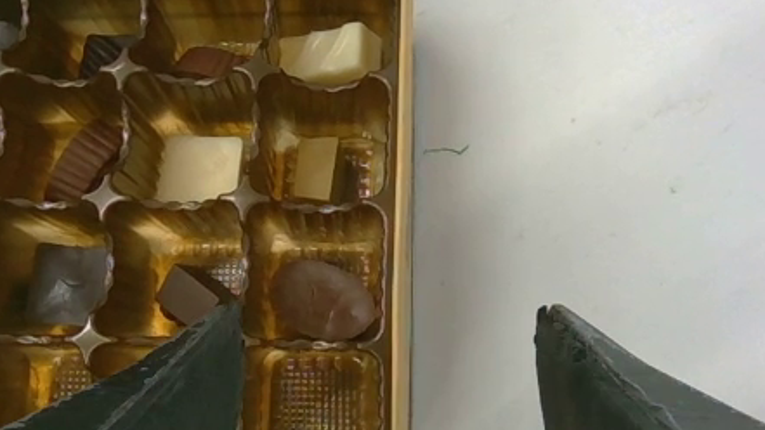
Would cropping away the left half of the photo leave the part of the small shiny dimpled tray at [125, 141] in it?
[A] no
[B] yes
A

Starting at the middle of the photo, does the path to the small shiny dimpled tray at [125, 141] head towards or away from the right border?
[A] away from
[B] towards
A

